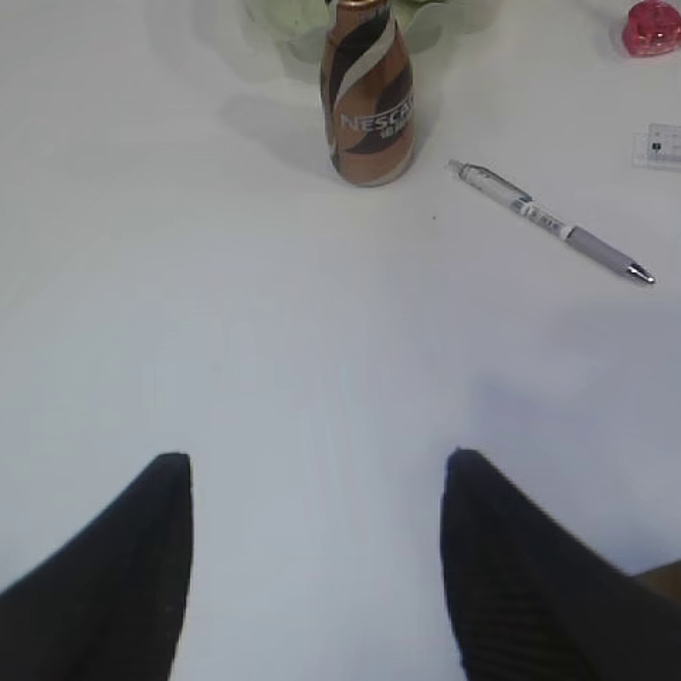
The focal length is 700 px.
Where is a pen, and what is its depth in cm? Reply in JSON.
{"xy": [493, 185], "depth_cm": 45.0}
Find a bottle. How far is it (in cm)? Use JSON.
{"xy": [366, 70], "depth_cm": 39.1}
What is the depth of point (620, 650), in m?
0.065
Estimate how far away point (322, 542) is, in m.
0.366
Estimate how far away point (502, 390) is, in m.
0.390
